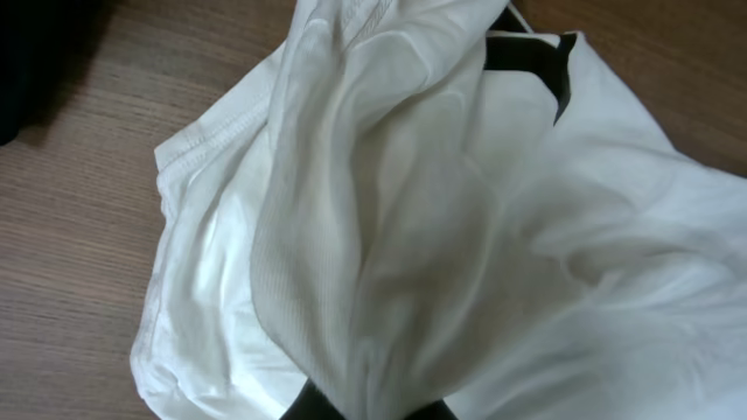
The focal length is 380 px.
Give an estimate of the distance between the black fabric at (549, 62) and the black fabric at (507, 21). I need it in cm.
3.4 cm
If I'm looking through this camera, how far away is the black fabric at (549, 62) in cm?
21.5 cm
